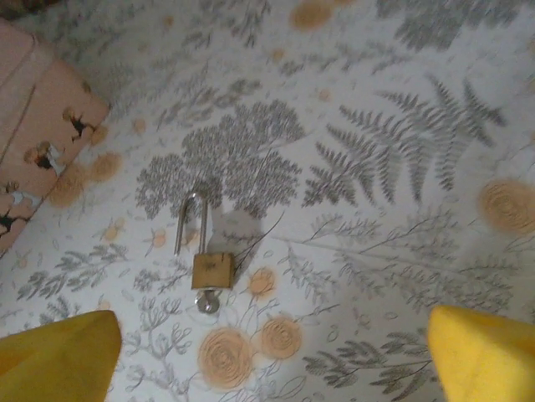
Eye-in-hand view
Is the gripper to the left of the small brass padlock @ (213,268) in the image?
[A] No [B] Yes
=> [A]
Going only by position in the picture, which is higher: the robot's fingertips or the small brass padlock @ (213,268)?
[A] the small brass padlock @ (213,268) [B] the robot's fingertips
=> [A]
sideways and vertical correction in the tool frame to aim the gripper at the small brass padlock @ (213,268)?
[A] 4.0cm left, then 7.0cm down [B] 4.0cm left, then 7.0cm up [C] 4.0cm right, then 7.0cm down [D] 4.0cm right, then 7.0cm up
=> [A]
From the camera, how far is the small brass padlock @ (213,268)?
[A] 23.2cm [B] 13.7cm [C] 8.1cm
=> [A]
